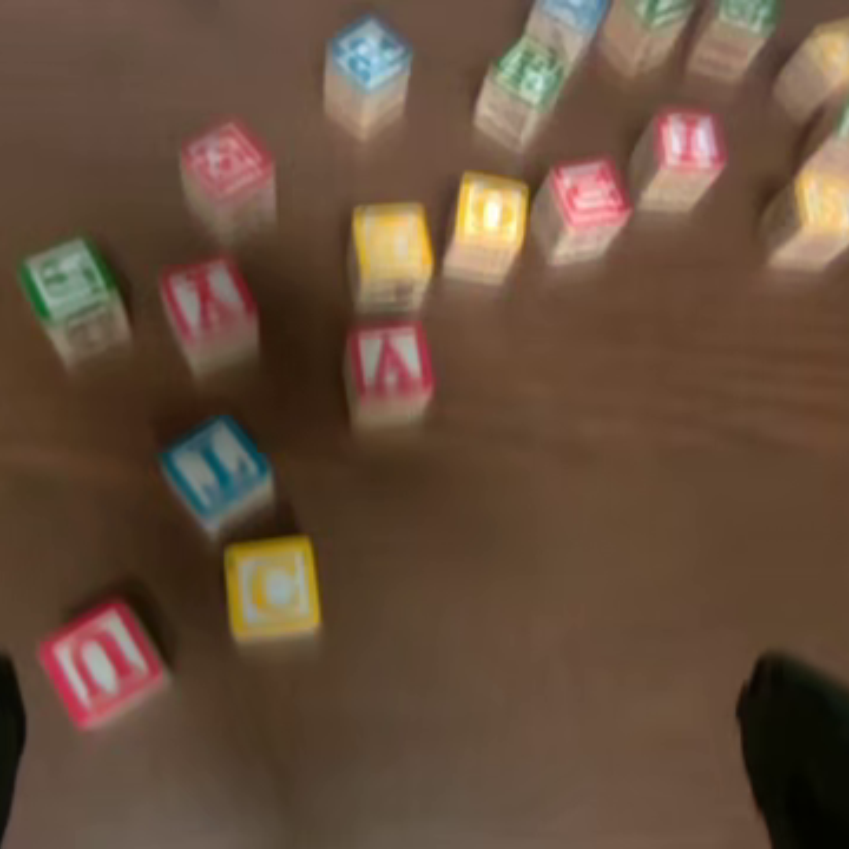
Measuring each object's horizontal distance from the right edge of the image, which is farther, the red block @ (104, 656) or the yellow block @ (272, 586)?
the red block

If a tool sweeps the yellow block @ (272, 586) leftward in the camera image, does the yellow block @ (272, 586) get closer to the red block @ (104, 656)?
yes

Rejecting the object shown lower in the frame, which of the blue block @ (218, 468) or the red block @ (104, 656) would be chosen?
the blue block

